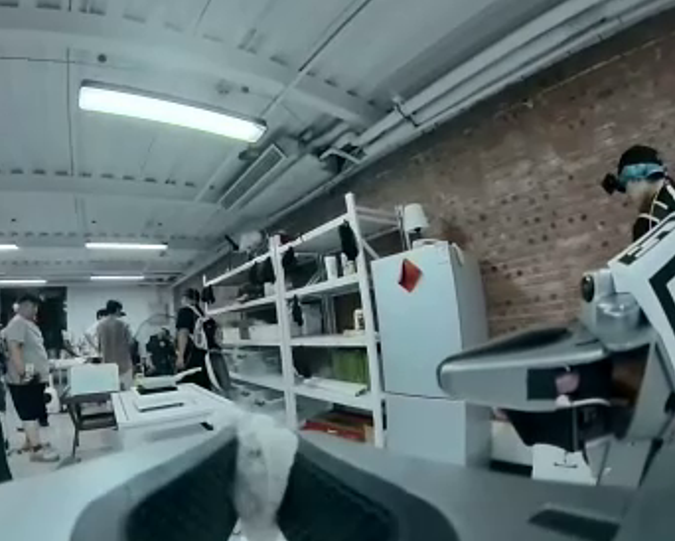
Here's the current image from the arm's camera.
Can you tell how far the surface at (121,143) is from the camera? (in m) Use a full sentence.
The estimated depth of the surface at (121,143) from the camera is 2.06m.
Where along the depth axis is the surface at (190,40), counting from the camera? (in m) Use a full sentence.
The camera depth at the surface at (190,40) is 1.34m.
If I'm looking through this camera, how far away is the surface at (75,409)? (in m) Use a full sentence.
The z-distance from the camera to the surface at (75,409) is 1.94m.
If you measured from the camera, how much farther would the surface at (381,249) be than the surface at (222,95)? (in m) Use a full sentence.
Seen from the camera, the surface at (381,249) lies further off than the surface at (222,95) by about 0.74m.
